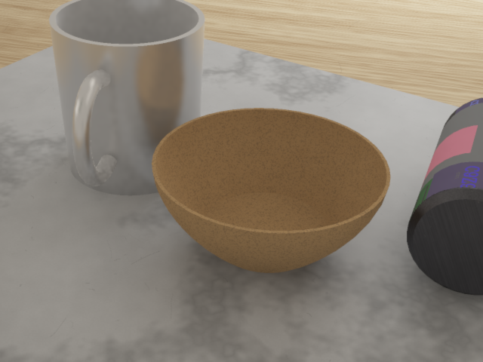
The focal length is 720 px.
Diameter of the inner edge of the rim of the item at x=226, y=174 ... 12.5 centimeters
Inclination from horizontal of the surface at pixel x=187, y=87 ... 88 deg
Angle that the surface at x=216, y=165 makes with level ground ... 55 deg
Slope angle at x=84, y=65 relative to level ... 88 deg
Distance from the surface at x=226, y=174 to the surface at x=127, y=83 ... 8.3 centimeters
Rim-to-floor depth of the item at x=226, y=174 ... 4.5 centimeters
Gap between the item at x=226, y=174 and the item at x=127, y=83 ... 1.1 centimeters
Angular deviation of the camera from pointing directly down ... 57 deg
